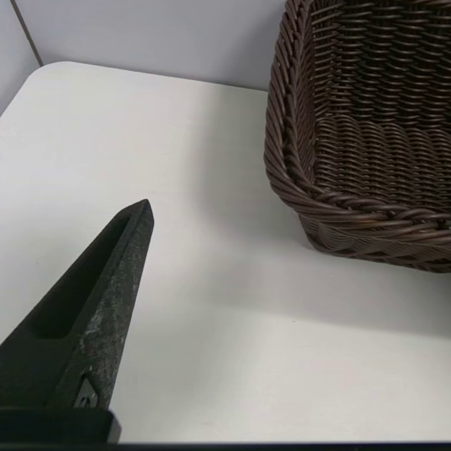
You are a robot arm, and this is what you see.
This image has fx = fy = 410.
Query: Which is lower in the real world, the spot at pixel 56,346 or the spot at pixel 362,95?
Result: The spot at pixel 362,95.
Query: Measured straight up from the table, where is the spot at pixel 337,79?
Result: 0.042 m.
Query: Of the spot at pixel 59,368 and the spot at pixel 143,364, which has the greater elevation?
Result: The spot at pixel 59,368.
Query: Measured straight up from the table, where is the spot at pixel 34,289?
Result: 0.000 m.
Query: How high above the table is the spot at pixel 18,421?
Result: 0.182 m.
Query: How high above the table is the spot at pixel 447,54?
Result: 0.073 m.
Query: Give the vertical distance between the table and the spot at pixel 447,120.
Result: 0.019 m.
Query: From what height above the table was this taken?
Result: 0.249 m.
